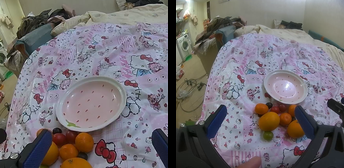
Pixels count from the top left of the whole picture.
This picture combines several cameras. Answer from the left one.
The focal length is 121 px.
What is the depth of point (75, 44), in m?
0.640
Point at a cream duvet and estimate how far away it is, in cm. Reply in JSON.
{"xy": [165, 15], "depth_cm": 82.5}
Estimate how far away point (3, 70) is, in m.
2.036
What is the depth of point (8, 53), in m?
0.841
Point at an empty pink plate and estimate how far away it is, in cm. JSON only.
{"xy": [118, 87], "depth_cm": 34.4}
